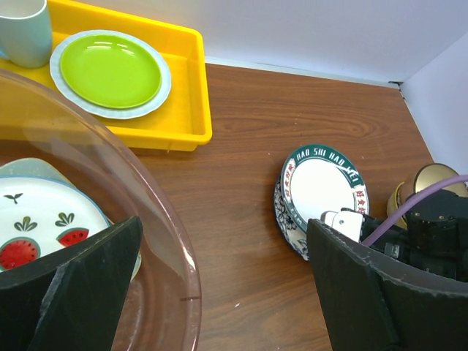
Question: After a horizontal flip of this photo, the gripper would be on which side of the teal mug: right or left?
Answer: left

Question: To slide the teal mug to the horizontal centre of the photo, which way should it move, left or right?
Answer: right

